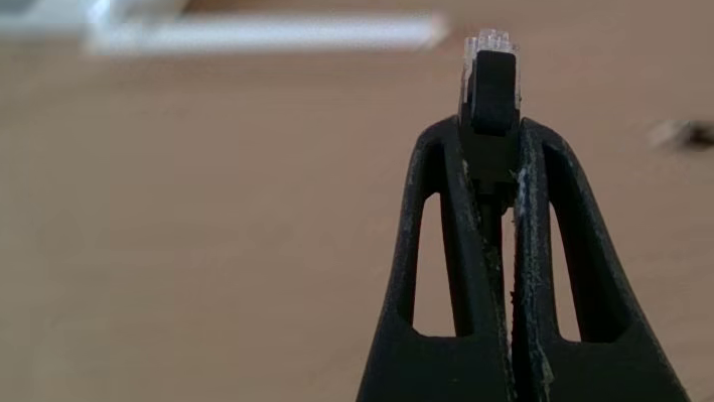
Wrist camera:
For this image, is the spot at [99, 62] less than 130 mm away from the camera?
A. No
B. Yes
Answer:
A
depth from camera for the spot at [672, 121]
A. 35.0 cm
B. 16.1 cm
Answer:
A
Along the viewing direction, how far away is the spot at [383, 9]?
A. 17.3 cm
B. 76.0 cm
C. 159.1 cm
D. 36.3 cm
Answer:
D
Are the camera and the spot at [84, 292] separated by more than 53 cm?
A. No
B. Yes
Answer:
A
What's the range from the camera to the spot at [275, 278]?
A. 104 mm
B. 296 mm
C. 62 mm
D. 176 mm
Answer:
B
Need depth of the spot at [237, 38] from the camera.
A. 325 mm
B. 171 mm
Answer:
A
